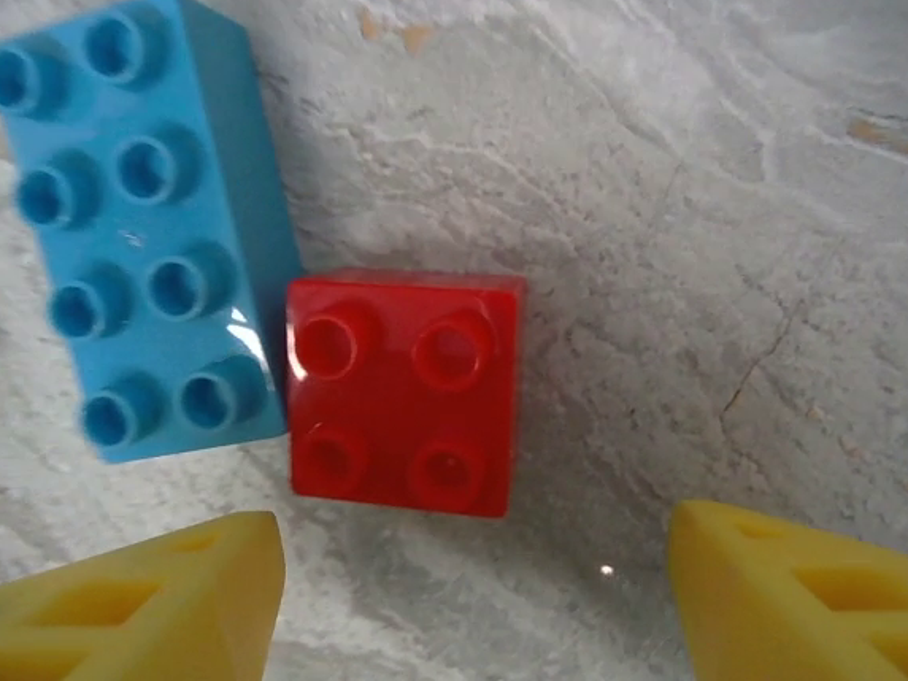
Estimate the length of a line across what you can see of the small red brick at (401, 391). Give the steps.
True span ≈ 3.2 cm
Endpoints: (288, 385), (518, 398)
Span in the image = √((518 − 288)² + (398 − 385)²) = 230 px
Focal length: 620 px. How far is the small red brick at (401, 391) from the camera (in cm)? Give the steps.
Depth = focal length × true span / span in the image = 620 × 3.2 / 230 = 8.6 cm
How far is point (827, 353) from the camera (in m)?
0.093
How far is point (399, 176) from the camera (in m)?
0.099
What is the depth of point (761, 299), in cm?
9.3
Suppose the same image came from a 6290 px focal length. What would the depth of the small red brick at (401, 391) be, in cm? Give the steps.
Depth = focal length × true span / span in the image = 6290 × 3.2 / 230 = 87.5 cm
